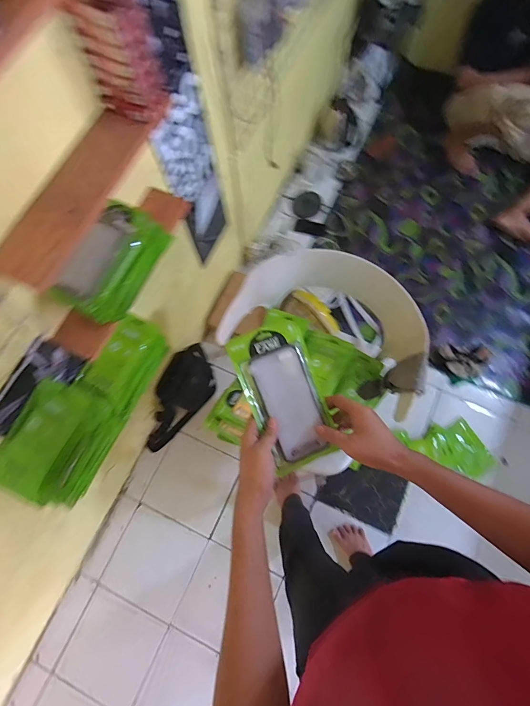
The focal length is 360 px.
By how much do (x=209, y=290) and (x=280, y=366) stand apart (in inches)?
35.51

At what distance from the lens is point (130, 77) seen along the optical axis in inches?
21.07

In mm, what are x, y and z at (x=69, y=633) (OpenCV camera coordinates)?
(-664, 955, 1231)

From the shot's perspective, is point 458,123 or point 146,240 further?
point 458,123

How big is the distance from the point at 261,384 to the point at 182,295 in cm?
80.1

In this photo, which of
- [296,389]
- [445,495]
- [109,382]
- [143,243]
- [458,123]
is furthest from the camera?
[458,123]

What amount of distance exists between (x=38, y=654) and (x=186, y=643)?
19.41 inches

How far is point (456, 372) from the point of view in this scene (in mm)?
1473

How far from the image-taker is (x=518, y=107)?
56.34 inches

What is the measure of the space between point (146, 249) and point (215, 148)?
48.8 cm

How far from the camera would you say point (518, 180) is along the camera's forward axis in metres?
1.776

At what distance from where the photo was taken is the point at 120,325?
84.5cm

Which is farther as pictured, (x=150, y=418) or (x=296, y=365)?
(x=150, y=418)

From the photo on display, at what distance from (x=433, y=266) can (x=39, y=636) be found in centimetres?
206.3

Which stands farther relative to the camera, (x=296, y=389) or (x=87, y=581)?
(x=87, y=581)

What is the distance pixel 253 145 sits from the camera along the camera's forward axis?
117.3 centimetres

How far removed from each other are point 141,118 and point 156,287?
59.0 centimetres

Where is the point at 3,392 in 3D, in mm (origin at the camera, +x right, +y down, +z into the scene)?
(-466, 70, 644)

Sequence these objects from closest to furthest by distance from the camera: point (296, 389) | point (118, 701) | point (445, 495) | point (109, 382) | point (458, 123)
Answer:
point (445, 495) → point (296, 389) → point (109, 382) → point (118, 701) → point (458, 123)

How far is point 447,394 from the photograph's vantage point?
146.4 cm

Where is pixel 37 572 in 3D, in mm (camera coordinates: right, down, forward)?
(-660, 638, 1051)

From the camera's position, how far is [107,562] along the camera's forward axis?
4.308ft

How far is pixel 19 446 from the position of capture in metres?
0.685
